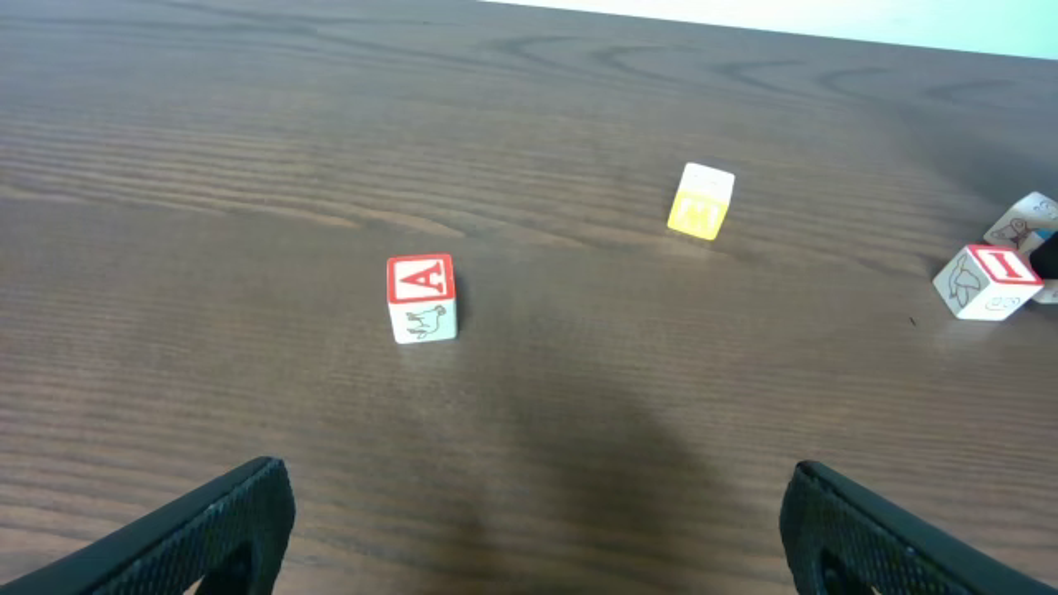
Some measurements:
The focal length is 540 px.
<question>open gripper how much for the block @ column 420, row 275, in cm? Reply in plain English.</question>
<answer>The block @ column 420, row 275 is roughly 3.0 centimeters across.</answer>
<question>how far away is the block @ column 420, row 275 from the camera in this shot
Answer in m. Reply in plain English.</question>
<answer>The distance from the camera to the block @ column 420, row 275 is 0.250 meters.</answer>
